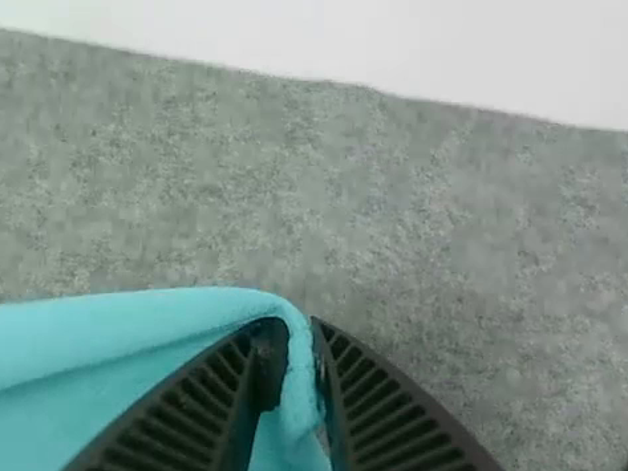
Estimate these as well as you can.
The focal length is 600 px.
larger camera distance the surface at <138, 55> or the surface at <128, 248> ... surface at <138, 55>
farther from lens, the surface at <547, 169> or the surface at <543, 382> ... surface at <547, 169>
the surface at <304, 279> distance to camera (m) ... 0.29
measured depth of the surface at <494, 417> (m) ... 0.27
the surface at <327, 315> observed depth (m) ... 0.28
